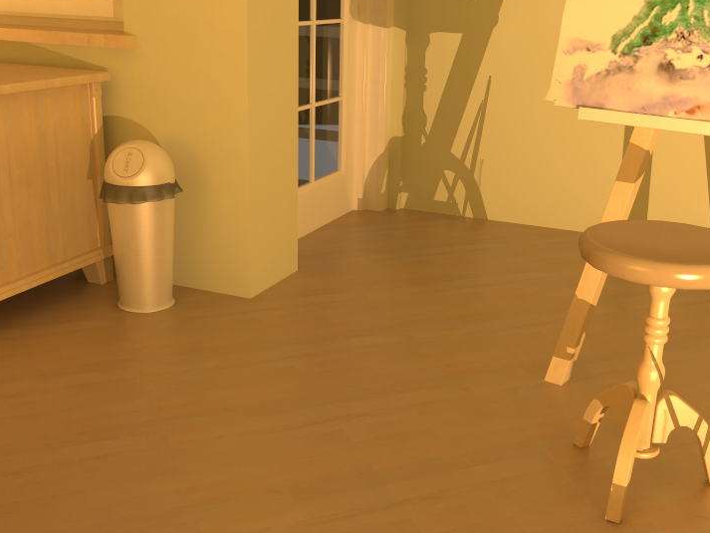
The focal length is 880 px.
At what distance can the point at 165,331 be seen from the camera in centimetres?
269

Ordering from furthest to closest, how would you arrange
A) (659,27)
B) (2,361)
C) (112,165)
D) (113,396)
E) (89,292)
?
(89,292) → (112,165) → (2,361) → (113,396) → (659,27)

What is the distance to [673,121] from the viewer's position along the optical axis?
2.09 metres

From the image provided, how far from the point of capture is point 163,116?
292 cm

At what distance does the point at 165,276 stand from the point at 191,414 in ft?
2.50

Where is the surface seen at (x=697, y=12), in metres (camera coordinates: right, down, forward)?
(0.81, -0.60, 2.06)

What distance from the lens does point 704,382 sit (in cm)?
242

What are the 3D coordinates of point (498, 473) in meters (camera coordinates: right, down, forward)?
(0.32, 0.46, 1.95)

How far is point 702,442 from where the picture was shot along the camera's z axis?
1.89 m

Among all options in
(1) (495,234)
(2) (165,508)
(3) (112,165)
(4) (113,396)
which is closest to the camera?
(2) (165,508)

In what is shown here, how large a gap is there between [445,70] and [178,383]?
215 cm

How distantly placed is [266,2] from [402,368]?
4.05ft

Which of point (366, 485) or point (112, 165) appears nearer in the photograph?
point (366, 485)

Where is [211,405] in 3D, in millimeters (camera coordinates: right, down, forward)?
(-360, 350, 2233)

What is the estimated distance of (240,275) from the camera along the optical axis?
2.97 meters

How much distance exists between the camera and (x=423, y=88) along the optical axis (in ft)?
13.1

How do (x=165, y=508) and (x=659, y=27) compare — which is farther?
(x=659, y=27)

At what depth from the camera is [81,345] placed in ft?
8.46

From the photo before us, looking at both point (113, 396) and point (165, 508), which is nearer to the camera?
point (165, 508)

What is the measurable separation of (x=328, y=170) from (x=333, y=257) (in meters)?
0.58

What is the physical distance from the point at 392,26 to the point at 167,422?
93.7 inches

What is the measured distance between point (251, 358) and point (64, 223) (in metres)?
0.85

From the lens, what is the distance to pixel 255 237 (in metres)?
2.95
